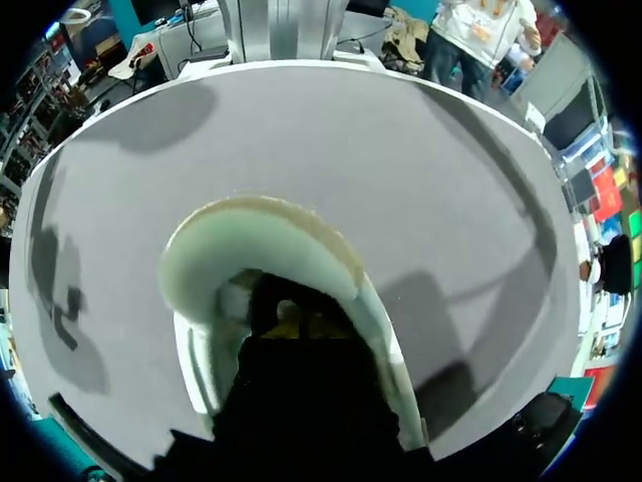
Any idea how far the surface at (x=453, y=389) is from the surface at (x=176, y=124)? Best guess: 402 millimeters.
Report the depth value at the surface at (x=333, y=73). About 226 millimeters.
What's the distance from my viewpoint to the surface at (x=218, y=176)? 164 millimeters.
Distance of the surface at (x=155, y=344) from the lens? About 120 millimeters from the camera.
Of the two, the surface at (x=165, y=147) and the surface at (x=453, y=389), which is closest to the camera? The surface at (x=453, y=389) is nearer.
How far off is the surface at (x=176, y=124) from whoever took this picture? Roughly 178 millimeters from the viewpoint.
